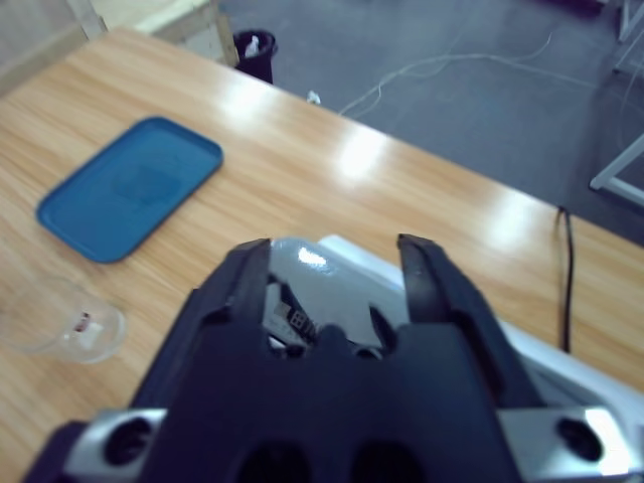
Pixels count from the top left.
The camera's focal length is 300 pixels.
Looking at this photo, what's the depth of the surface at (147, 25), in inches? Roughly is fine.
37 inches

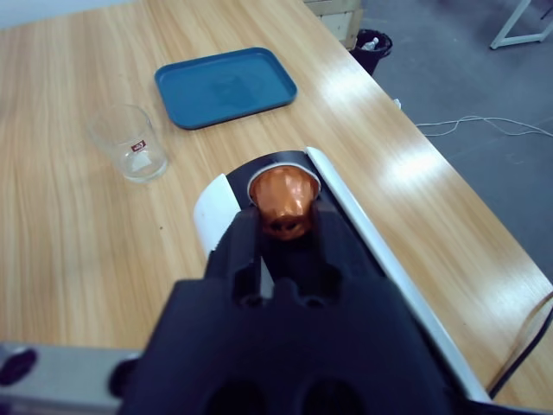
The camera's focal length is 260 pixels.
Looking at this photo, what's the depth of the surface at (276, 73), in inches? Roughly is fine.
20 inches

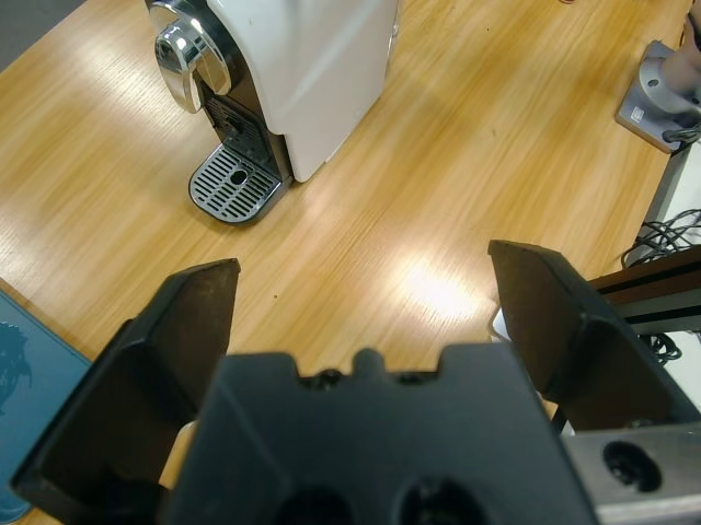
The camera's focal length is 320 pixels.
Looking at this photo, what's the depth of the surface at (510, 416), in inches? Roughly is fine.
2 inches

